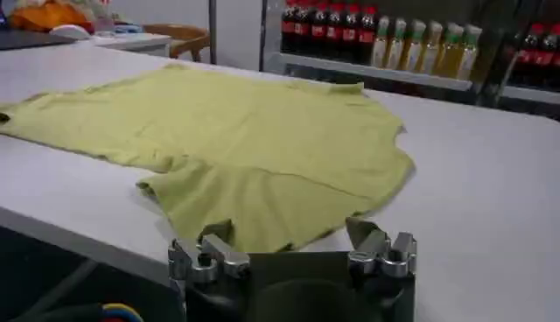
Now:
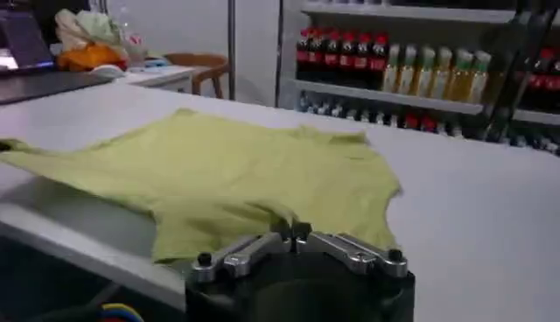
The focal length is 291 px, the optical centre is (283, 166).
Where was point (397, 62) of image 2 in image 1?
[386, 35]
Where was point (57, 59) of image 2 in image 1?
[9, 16]
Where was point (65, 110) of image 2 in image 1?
[13, 65]
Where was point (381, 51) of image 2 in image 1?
[370, 23]
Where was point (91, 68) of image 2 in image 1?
[50, 28]
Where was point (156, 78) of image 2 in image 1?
[129, 42]
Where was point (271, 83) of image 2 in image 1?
[255, 60]
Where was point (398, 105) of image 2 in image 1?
[386, 80]
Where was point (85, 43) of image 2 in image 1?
[43, 0]
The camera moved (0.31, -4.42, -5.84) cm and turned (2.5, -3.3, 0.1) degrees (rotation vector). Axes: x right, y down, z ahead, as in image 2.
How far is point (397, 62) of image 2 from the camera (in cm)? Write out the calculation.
In image 1: (386, 35)
Lens distortion: small
With the camera's turn undone = (386, 35) rotated by (-2.5, 3.3, -0.1) degrees = (403, 47)
Disparity in y = 47 - 62 = -15 px
Pixels from centre = 47 - 166 = -119 px
Depth = (focal length * move down - pixels from centre * move ahead) / disparity = (291 * (-4.42) - (-119) * (-5.84)) / (-15) = (-1286.22 - 694.96) / (-15) = -1981.18 / (-15) = 132.1 cm
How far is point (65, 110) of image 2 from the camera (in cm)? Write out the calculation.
In image 1: (13, 65)
Lens distortion: small
With the camera's turn undone = (13, 65) rotated by (-2.5, 3.3, -0.1) degrees = (46, 84)
Disparity in y = 84 - 110 = -26 px
Pixels from centre = 84 - 166 = -82 px
Depth = (focal length * move down - pixels from centre * move ahead) / disparity = (291 * (-4.42) - (-82) * (-5.84)) / (-26) = (-1286.22 - 478.88) / (-26) = -1765.1 / (-26) = 67.9 cm
